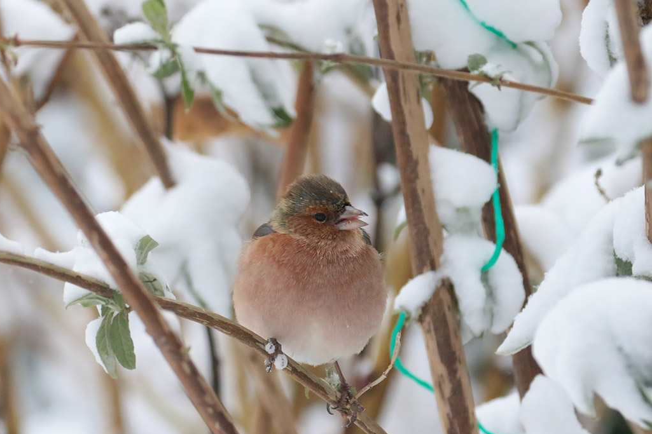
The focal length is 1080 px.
The z-distance from the camera to the brown stem at (284, 53) is 37.6 centimeters.
The green string at (484, 268) and the brown stem at (284, 53) sit about 10.3 centimeters from each other.
The camera sees the green string at (484, 268) at a depth of 38.1 centimeters.
